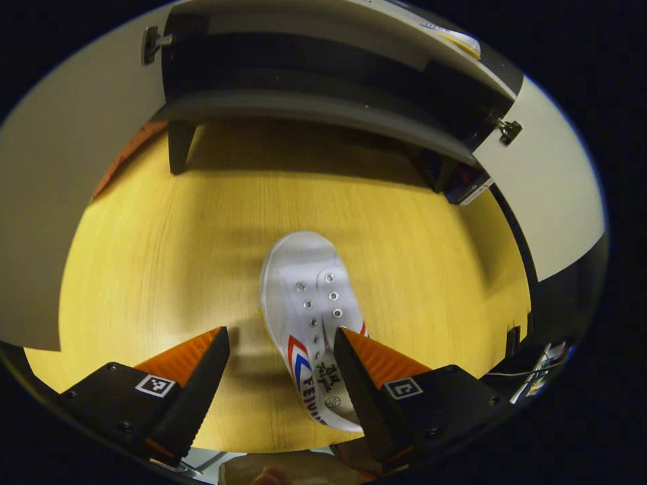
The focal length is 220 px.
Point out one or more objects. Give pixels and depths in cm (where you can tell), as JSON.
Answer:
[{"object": "shoe cabinet", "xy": [318, 108], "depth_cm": 17.0}, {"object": "yellow wood-grain floor", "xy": [156, 256], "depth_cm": 16.8}, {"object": "white canvas sneaker", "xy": [311, 303]}]

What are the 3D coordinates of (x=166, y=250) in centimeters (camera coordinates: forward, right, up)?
(17.4, -15.5, -0.9)

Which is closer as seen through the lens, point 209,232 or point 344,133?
point 209,232

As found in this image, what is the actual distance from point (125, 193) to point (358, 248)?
1.009 ft

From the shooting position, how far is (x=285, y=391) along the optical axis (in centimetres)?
15.2

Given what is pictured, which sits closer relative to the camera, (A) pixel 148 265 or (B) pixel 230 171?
(A) pixel 148 265

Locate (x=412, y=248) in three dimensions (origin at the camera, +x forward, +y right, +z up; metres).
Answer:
(0.273, 0.121, -0.009)

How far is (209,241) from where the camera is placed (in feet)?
0.637

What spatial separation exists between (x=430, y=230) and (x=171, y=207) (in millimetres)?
354

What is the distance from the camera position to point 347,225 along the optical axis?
0.256 metres

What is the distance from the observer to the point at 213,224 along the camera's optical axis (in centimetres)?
20.4

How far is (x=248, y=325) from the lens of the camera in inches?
6.72

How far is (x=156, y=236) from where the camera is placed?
0.176 metres

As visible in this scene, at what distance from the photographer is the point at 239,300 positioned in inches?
7.01

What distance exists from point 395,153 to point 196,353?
1.496ft

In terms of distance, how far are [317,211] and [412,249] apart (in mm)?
138

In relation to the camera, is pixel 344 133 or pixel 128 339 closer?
pixel 128 339

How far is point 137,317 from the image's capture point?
13.4 cm
